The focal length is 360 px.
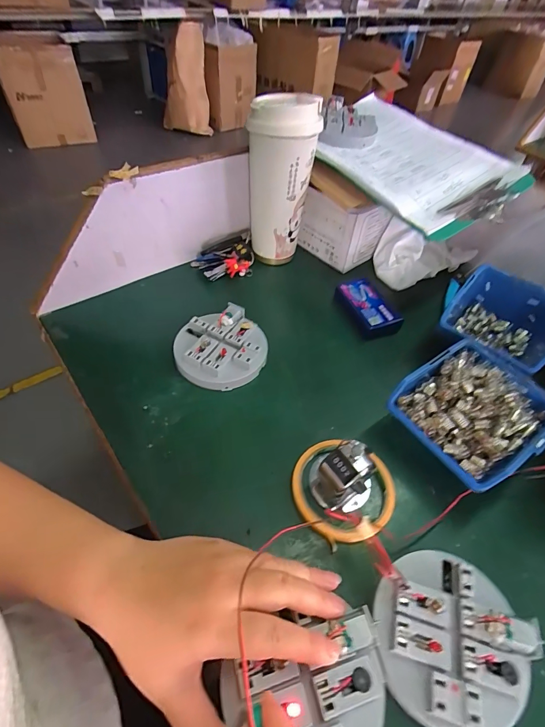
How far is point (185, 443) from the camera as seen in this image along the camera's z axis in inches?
13.82

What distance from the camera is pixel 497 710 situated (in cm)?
23.0

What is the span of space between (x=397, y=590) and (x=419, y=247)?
424 millimetres

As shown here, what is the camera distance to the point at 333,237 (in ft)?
1.73

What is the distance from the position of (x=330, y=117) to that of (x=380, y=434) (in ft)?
1.46

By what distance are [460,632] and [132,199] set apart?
0.50 m

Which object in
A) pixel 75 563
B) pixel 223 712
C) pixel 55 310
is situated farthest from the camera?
pixel 55 310

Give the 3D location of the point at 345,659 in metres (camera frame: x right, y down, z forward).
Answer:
(0.048, 0.193, 0.236)

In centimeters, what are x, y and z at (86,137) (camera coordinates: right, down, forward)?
(-117.4, -142.6, 228.9)

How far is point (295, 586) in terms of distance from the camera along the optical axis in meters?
0.24

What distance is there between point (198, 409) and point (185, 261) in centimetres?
24.5

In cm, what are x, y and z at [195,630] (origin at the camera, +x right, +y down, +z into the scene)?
(-4.6, 16.0, 21.6)

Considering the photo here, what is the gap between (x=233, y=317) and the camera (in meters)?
0.42

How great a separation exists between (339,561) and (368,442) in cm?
11.9

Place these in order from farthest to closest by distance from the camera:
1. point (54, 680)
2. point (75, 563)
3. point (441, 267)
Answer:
1. point (441, 267)
2. point (54, 680)
3. point (75, 563)

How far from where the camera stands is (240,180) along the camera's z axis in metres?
0.51

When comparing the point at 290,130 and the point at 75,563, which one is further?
the point at 290,130

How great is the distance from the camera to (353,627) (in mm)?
244

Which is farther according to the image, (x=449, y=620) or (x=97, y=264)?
(x=97, y=264)

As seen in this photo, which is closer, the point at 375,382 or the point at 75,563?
the point at 75,563

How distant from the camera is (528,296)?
0.44 metres

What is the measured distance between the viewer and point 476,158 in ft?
1.65

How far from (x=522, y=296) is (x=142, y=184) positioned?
47.2cm
